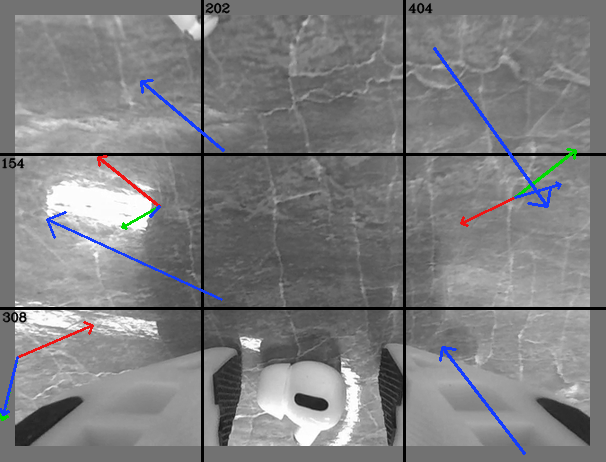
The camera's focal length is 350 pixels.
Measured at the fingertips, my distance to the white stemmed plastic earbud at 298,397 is 1.2 centimetres.
